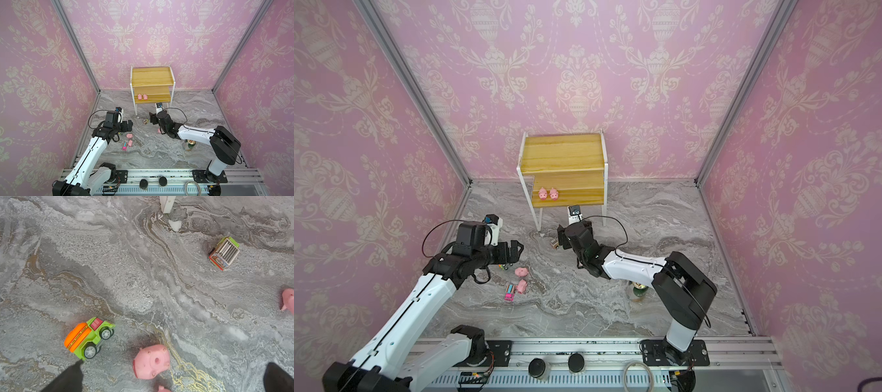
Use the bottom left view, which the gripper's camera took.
**Question:** left or right of the gripper, the brown-green truck at (224, 253)? Tell me briefly.
**Answer:** Should be right.

**Question:** Give the straight-line distance between the orange-green truck at (88, 338) and the tool tip. Tell me briefly.
**Answer:** I'd put it at 14.8cm.

**Question:** How far does the hand have to reach forward to get level with the brown-green truck at (224, 253)? Tell me briefly.
**Answer:** The brown-green truck at (224, 253) is 17.8cm ahead.

